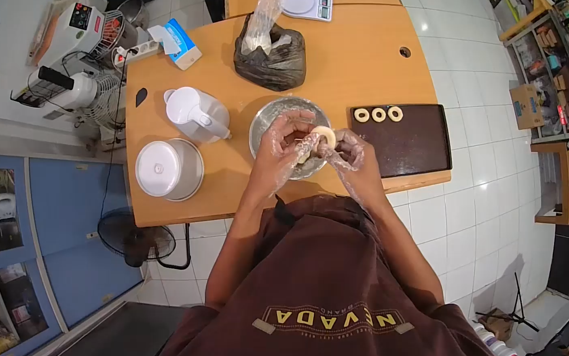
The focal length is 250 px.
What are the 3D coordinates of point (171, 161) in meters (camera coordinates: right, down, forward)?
(-0.326, -0.046, 0.669)

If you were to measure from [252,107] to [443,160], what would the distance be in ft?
2.276

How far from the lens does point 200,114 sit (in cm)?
58.9

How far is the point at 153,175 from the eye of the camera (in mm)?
680

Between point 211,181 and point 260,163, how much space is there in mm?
480

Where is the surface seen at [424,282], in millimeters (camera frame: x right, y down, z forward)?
(236, 179, 347)

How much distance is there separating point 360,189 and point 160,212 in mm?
718

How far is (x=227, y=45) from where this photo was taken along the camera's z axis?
2.599 ft

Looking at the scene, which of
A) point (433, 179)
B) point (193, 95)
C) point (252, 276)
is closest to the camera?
point (252, 276)

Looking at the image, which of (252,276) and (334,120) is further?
(334,120)

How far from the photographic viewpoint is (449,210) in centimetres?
144.3

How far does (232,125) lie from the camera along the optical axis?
2.658ft

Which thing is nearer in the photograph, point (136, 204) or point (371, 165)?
point (371, 165)

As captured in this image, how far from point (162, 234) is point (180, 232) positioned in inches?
6.03

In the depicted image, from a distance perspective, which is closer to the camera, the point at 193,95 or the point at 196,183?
the point at 193,95

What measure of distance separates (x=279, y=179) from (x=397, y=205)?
131.5 cm

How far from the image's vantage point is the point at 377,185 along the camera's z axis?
365mm

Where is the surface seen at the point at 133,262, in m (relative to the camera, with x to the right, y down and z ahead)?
(-0.833, 0.472, 1.135)

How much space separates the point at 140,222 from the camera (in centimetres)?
82.3

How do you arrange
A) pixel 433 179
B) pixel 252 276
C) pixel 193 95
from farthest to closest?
1. pixel 433 179
2. pixel 193 95
3. pixel 252 276

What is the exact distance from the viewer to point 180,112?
23.26 inches

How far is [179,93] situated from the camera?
1.946 ft

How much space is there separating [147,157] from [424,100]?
94.6 centimetres
